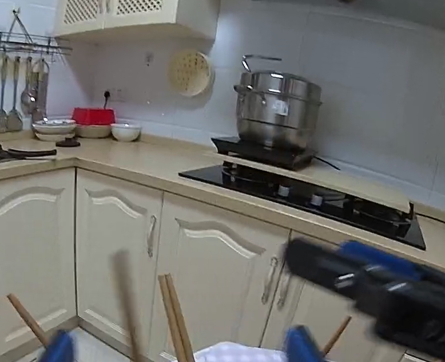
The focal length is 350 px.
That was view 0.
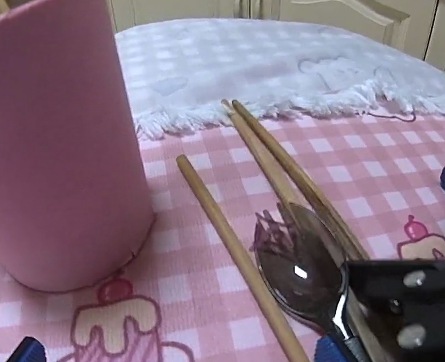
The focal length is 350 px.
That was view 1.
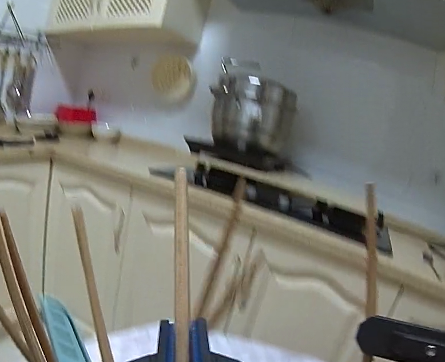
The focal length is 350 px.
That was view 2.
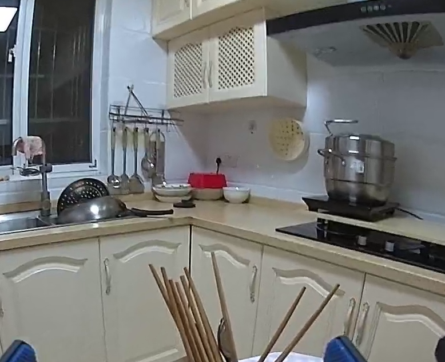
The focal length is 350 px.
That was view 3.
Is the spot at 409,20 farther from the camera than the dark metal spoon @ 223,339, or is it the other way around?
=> the spot at 409,20
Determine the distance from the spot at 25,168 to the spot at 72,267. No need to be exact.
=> 592 mm
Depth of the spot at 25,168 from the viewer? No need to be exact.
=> 1433 mm
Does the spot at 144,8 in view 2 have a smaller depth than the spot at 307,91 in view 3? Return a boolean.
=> true
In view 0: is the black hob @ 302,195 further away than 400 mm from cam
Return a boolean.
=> true
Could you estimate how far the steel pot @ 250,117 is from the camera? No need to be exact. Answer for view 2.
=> 1113 mm
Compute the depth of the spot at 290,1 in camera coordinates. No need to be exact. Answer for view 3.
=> 1404 mm
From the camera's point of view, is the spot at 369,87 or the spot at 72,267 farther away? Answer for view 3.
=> the spot at 369,87
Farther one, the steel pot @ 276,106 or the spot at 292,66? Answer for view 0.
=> the spot at 292,66
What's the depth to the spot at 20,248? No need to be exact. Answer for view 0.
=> 1054 mm
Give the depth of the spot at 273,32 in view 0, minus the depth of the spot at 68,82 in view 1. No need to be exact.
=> 1329 mm
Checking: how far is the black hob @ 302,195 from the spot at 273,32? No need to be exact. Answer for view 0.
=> 798 mm
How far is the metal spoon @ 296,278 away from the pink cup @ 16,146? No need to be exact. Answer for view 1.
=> 111 mm
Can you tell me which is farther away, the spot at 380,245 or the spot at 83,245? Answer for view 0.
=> the spot at 83,245
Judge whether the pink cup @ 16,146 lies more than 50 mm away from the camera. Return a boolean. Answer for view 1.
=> true
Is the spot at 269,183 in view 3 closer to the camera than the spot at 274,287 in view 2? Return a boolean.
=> false
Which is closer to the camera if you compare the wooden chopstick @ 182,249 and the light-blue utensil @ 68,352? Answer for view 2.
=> the wooden chopstick
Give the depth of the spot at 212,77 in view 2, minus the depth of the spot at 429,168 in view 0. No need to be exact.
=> 362 mm
